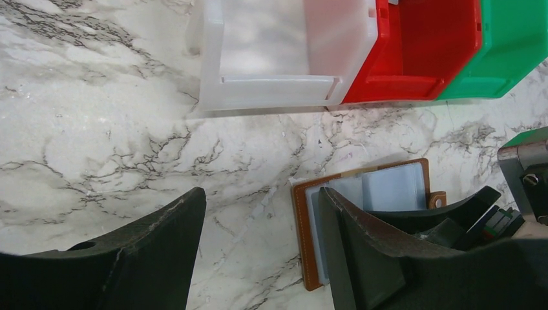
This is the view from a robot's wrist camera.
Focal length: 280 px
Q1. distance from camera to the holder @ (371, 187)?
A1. 285 millimetres

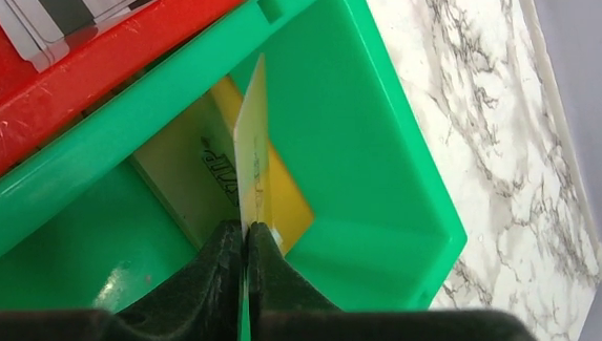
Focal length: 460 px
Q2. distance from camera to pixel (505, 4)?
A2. 374 millimetres

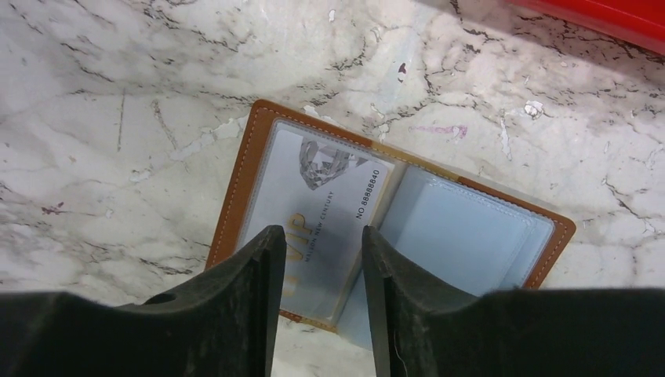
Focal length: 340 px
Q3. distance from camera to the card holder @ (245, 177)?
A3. 170 millimetres

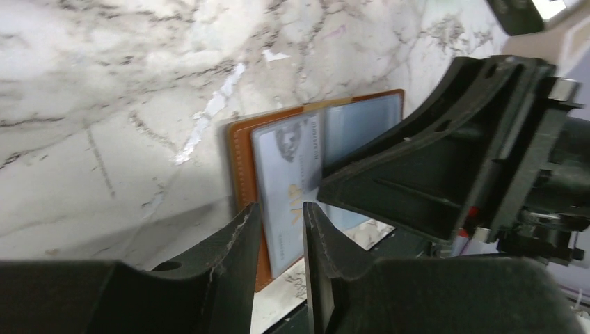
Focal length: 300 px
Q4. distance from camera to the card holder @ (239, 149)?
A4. 153 millimetres

